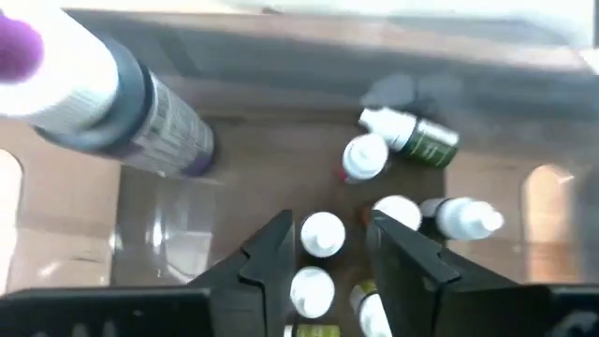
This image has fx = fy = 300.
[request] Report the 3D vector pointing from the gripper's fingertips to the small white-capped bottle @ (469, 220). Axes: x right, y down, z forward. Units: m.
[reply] (0.058, 0.002, 0.014)
